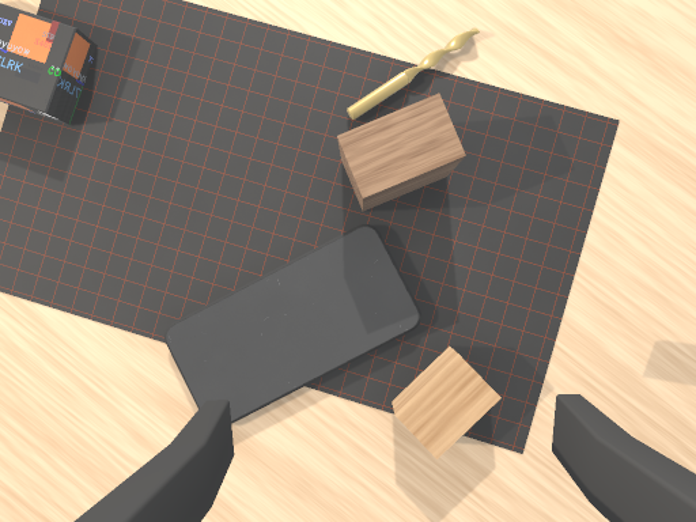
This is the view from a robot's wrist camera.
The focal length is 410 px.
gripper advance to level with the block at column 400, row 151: 10 centimeters
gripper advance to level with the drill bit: 15 centimeters
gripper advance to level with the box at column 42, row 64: 14 centimeters
